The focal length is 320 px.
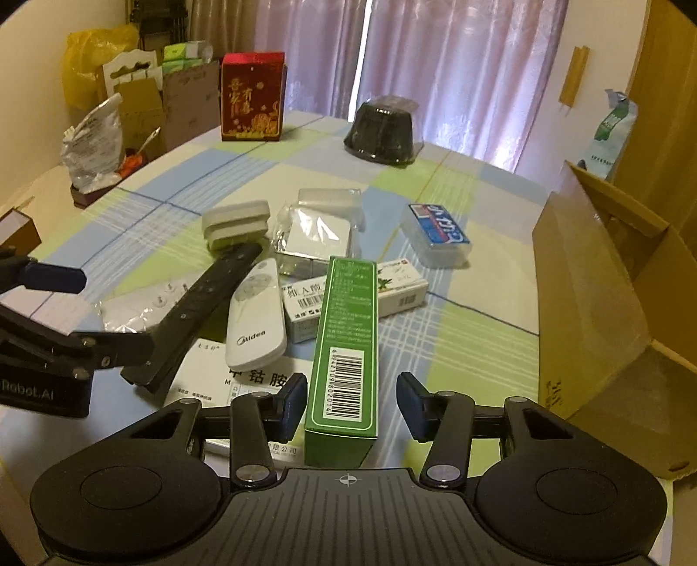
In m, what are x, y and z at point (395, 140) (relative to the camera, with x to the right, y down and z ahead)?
(0.078, -0.262, 0.484)

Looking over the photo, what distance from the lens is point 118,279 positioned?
26.6 cm

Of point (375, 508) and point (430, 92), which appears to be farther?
point (430, 92)

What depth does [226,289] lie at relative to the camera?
236 mm

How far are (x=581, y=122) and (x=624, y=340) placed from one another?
0.821 metres

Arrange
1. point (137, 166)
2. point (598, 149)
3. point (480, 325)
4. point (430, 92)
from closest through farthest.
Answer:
1. point (480, 325)
2. point (598, 149)
3. point (137, 166)
4. point (430, 92)

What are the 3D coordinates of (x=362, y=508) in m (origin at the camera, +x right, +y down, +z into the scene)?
(0.003, 0.036, 0.048)

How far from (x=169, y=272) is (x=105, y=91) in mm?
1306

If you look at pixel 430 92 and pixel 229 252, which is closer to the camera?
pixel 229 252

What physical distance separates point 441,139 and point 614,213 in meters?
1.191

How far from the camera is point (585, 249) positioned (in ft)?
0.741

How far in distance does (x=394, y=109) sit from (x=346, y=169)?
138mm

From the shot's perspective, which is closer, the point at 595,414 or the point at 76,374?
the point at 76,374

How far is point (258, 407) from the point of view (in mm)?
93

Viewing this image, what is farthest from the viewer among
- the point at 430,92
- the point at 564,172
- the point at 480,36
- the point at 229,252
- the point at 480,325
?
the point at 430,92

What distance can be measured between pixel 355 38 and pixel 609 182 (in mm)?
1295

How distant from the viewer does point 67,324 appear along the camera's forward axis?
21.9 cm

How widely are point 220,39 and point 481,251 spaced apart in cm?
189.1

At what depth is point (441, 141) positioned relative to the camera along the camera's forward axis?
1353mm

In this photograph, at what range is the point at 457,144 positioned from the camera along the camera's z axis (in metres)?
1.324

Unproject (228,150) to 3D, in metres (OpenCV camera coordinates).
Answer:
(-0.200, -0.253, 0.481)

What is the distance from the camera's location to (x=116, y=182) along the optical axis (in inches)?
31.39

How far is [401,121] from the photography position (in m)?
0.472
